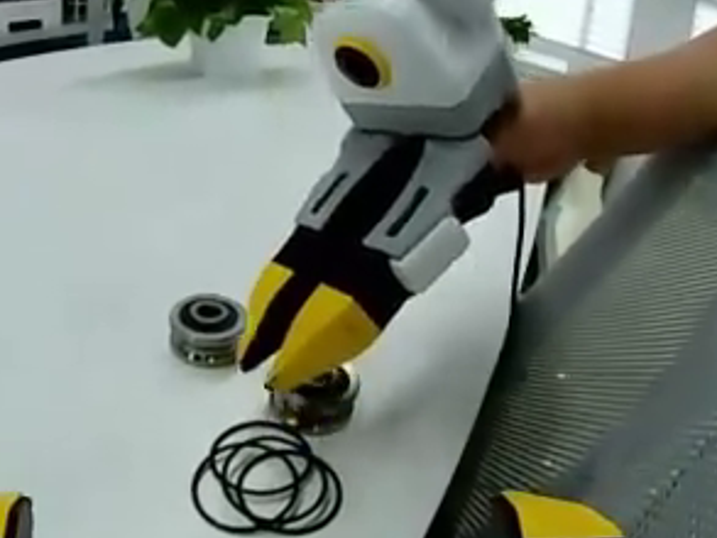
What's the range from the camera to the spot at pixel (326, 409)? Answer: 22.9 cm
What's the range from the camera to the spot at pixel (55, 23)? Answer: 207.6 cm
What's the range from the camera to the spot at pixel (524, 414)? Answer: 26.7 cm
What's the range from the camera to the spot at pixel (483, 370)? Answer: 29.9 cm
What's the range from the camera to the spot at pixel (67, 260)? Answer: 31.2 cm
What's the range from the camera to the spot at pixel (72, 495)? Answer: 17.2 cm
